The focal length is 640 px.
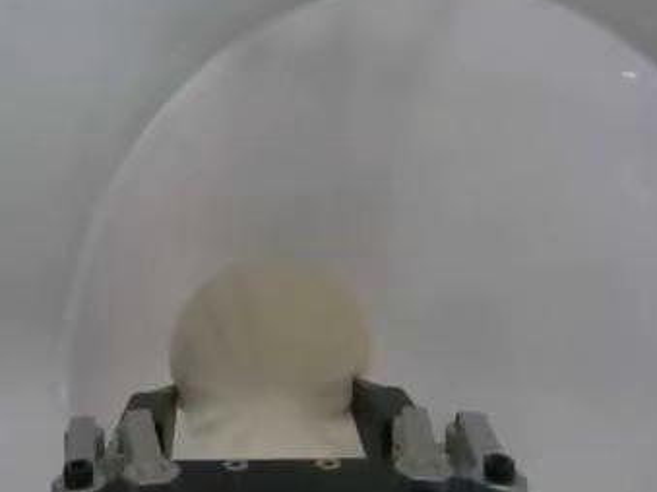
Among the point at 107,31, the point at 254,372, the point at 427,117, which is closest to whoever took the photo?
the point at 254,372

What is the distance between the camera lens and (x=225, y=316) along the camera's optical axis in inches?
8.99

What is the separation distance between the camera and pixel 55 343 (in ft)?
0.819

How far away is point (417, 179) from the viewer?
28.5 cm

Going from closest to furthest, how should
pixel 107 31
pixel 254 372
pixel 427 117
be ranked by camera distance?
pixel 254 372, pixel 107 31, pixel 427 117

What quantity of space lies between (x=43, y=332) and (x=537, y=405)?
0.223m

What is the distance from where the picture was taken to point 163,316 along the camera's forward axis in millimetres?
249

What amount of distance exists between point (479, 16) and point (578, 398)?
0.583 feet

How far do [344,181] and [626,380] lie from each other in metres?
0.165

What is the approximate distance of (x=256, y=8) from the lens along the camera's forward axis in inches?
10.67

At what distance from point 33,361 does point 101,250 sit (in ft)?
0.191

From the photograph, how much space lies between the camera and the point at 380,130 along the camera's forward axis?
0.903 ft

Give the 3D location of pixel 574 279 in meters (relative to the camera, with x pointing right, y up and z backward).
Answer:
(0.111, -0.016, -0.310)

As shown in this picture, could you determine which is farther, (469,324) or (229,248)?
(469,324)

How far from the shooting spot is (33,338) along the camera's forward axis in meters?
0.247

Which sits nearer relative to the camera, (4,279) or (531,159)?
(4,279)

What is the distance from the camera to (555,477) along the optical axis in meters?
0.312

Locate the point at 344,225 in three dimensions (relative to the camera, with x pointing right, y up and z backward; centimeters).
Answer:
(0.6, 0.9, -27.8)

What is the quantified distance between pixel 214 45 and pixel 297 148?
57mm

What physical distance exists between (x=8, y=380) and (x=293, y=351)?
0.120 metres

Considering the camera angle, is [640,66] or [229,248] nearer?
[229,248]

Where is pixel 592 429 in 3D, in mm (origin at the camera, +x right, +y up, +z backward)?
(121, -85, -316)

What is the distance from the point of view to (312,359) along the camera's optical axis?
0.231m
